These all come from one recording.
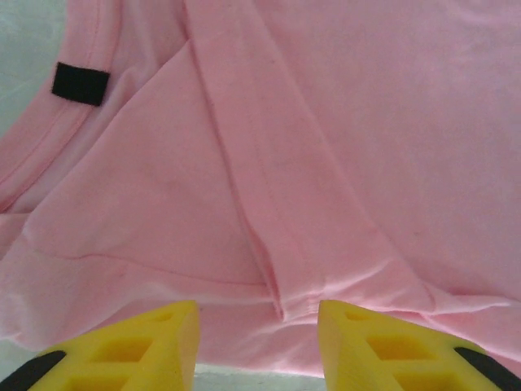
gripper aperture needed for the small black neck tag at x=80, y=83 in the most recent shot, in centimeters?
approx. 1.5 cm
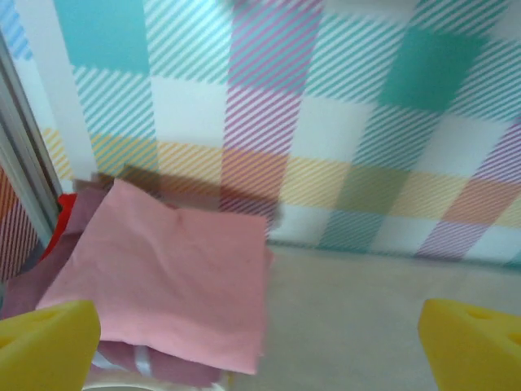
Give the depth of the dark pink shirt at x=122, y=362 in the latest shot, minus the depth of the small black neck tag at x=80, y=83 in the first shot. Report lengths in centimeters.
15.4 cm
